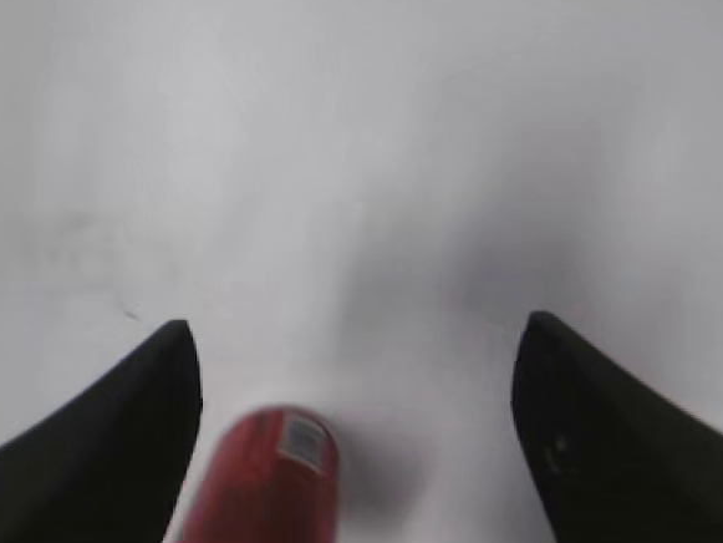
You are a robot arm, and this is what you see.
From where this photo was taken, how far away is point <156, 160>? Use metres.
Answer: about 0.267 meters
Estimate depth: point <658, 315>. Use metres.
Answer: about 0.301 meters
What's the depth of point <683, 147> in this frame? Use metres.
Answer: about 0.278 meters
